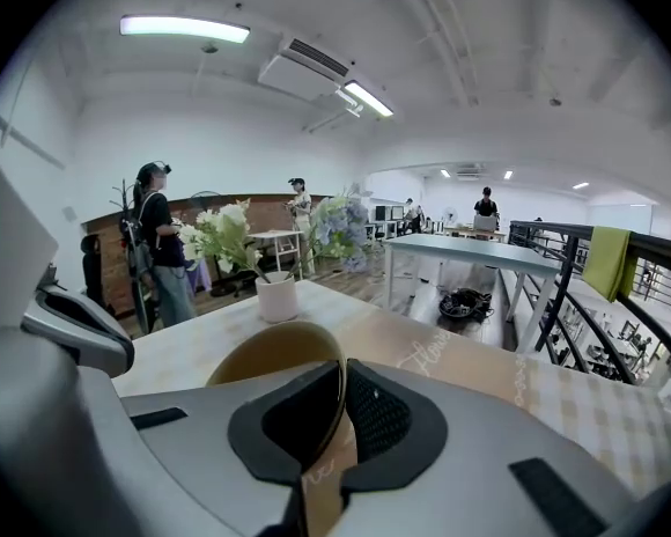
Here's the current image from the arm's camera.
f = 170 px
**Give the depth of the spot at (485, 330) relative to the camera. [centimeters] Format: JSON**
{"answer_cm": 119.5}

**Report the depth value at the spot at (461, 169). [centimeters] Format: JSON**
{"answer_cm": 392.2}

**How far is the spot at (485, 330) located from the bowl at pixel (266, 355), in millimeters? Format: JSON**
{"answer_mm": 1803}

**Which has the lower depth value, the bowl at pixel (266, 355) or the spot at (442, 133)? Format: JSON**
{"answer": "bowl at pixel (266, 355)"}

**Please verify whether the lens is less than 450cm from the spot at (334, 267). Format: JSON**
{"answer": true}

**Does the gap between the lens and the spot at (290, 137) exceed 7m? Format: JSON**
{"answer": false}

